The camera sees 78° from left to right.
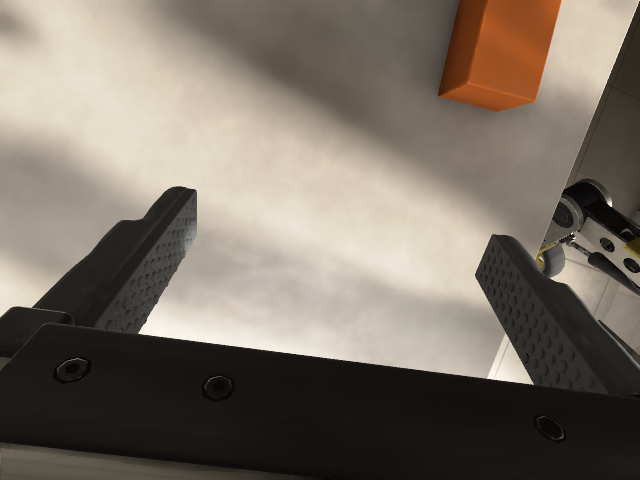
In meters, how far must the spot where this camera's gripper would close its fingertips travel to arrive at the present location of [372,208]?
0.202

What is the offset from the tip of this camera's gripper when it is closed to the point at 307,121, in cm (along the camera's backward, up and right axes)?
(-17.6, 9.6, -1.9)

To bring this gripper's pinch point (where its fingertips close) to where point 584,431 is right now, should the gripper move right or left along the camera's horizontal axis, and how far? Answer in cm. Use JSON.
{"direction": "right", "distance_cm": 3.2}

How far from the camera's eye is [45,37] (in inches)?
11.41

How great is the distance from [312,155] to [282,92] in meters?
0.056

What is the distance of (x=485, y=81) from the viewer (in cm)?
29.6

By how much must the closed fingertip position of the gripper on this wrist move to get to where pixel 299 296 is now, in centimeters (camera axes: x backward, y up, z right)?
(-19.8, -5.2, -2.7)

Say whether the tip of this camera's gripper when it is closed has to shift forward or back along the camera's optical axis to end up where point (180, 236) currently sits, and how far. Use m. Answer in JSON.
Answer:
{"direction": "back", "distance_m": 0.022}

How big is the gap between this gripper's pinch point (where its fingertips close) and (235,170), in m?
0.198

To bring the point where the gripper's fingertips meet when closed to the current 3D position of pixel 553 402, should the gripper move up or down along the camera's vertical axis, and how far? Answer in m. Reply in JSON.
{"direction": "down", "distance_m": 0.029}

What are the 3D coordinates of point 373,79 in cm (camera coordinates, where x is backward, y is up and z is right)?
(-33.2, 13.4, 4.5)

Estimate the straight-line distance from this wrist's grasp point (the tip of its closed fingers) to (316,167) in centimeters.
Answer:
19.3

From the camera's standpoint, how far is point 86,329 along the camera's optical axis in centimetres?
6.3

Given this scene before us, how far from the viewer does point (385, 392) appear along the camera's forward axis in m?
0.062

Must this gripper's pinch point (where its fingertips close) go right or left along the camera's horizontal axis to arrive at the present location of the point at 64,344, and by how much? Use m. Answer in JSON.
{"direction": "left", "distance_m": 0.048}

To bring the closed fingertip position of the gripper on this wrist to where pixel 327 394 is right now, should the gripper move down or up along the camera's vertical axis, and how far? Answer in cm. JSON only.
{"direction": "down", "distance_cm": 2.5}

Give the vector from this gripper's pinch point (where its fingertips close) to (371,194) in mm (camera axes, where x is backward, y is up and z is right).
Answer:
(-195, 38, 36)

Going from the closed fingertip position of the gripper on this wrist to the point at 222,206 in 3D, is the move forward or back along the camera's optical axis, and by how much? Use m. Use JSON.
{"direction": "forward", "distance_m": 0.176}

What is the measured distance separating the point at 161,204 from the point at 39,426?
0.291ft
